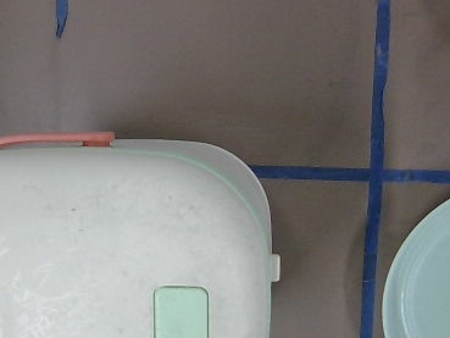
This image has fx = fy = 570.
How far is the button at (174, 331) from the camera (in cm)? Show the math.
True span: about 2.5 cm
Opposite edges: (155, 331), (207, 331)
Span in the image = 207 - 155 = 52 px
Depth = focal length * true span / span in the image = 570 * 2.5 / 52 = 27.4 cm
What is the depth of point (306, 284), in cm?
45.2
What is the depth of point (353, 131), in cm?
43.0
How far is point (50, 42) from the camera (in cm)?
43.8
